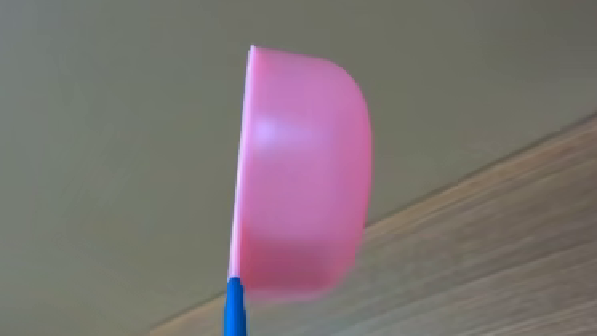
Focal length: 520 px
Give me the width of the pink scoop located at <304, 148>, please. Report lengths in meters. Something like 0.033 meters.
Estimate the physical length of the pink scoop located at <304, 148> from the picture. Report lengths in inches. 2.5 inches or so.
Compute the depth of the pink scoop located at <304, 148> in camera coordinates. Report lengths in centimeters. That's 12.9 centimeters.
